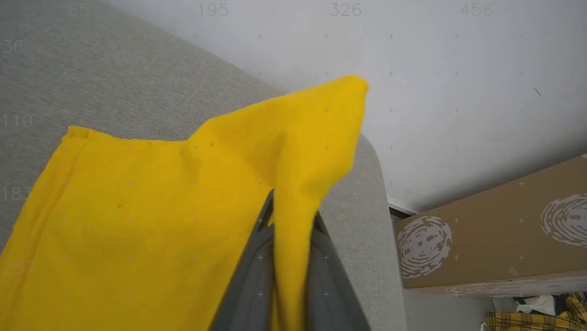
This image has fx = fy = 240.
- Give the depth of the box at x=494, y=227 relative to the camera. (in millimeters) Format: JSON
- {"estimate_mm": 637}
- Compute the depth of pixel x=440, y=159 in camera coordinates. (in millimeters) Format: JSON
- {"estimate_mm": 672}
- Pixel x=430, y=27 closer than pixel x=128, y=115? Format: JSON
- {"estimate": false}
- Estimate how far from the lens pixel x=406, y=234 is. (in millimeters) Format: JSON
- {"estimate_mm": 840}
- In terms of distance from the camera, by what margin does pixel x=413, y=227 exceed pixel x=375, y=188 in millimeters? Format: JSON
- {"estimate_mm": 430}
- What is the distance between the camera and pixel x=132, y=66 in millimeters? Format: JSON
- {"estimate_mm": 259}
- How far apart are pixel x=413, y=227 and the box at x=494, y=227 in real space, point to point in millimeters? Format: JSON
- {"estimate_mm": 235}
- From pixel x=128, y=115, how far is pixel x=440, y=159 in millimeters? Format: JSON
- {"estimate_mm": 728}
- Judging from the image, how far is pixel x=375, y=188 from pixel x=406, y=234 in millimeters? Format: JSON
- {"estimate_mm": 552}
